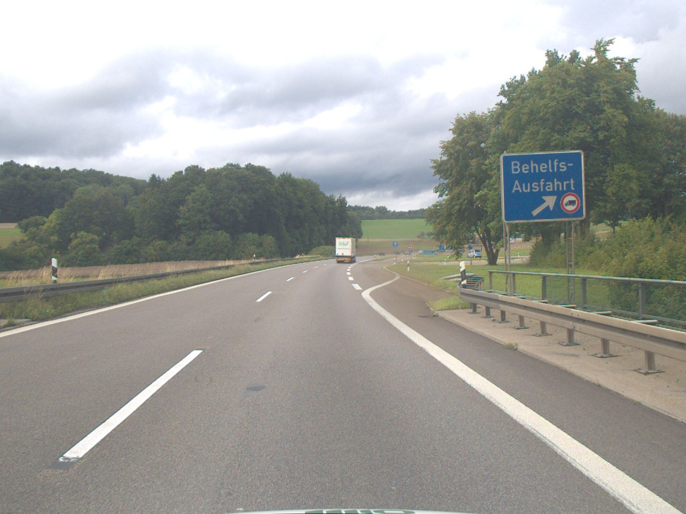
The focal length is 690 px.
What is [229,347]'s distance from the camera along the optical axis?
11245 millimetres

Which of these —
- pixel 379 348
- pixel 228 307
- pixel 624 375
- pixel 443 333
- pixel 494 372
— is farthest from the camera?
pixel 228 307

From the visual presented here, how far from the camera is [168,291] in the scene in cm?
2719

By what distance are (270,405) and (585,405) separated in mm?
3236

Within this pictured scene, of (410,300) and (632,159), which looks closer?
(410,300)

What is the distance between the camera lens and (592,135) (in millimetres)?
42634

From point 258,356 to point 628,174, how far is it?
1478 inches

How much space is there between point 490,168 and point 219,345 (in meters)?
54.4

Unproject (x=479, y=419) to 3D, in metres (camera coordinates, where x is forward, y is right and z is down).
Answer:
(6.56, 1.28, 1.47)

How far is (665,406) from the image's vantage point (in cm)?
704

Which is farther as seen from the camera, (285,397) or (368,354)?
(368,354)

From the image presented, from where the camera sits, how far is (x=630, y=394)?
305 inches

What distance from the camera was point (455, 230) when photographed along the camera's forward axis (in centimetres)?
7197

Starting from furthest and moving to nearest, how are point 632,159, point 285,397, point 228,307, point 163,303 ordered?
point 632,159 → point 163,303 → point 228,307 → point 285,397

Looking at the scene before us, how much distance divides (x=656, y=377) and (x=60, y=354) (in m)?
8.10

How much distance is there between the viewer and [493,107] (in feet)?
228

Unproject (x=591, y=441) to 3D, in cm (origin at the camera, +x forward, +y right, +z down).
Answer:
(584, 207, 147)

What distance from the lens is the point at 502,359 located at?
1038 centimetres

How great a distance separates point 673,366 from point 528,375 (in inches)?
70.1

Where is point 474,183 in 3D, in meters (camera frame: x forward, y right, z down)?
(70.56, 13.33, -7.11)

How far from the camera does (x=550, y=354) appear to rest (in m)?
10.4

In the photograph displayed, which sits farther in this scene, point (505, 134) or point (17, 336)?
point (505, 134)

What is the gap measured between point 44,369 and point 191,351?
2359 mm
